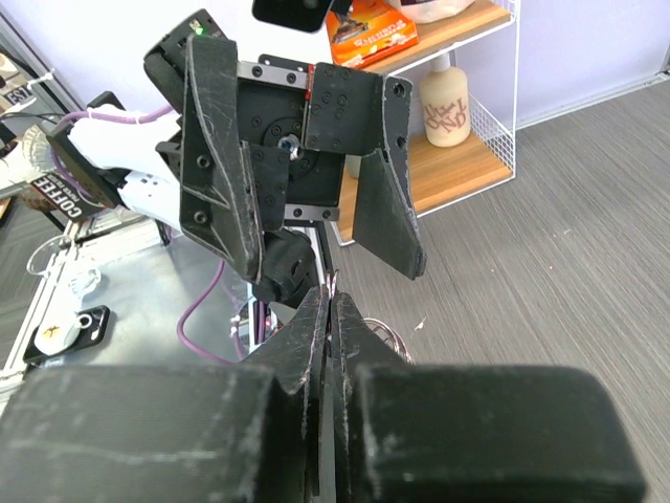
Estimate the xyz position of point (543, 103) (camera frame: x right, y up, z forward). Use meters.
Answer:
(0.382, 0.272, 0.749)

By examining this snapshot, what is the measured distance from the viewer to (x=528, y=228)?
585 millimetres

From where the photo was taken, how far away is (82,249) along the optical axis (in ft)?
2.864

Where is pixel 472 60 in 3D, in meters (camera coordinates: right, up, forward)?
(0.227, 0.317, 0.677)

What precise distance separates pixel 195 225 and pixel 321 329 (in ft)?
0.434

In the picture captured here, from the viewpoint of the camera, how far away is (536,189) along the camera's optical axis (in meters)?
0.627

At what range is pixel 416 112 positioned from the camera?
741mm

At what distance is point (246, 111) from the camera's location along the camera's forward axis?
0.714ft

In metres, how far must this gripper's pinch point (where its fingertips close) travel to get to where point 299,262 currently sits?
0.358

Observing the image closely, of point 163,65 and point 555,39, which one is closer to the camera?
point 163,65

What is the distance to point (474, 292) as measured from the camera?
0.544 meters

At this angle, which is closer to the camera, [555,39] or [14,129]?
[14,129]

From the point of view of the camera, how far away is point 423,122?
751 millimetres

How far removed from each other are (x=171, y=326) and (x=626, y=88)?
0.883 metres

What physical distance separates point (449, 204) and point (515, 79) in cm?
26.6

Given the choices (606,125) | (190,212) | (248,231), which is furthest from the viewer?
(606,125)

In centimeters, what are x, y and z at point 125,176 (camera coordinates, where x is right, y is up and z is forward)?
(-27.2, 9.6, 52.4)

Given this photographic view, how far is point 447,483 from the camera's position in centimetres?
2.9

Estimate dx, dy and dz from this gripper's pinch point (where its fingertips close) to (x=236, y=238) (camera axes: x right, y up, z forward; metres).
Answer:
(-0.042, 0.024, 0.032)

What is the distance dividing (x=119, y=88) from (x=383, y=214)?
59.7 centimetres

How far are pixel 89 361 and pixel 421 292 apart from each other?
54.0 cm

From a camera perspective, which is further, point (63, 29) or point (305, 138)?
point (63, 29)

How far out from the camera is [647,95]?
690 mm

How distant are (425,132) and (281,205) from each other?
1.981 ft

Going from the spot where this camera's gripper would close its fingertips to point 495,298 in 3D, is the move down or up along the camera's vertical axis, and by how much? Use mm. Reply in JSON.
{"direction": "down", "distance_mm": 43}

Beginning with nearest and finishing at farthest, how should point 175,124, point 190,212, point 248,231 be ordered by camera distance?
point 248,231 < point 190,212 < point 175,124

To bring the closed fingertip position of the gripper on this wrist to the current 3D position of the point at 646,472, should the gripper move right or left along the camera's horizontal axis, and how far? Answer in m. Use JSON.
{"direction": "right", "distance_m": 0.025}
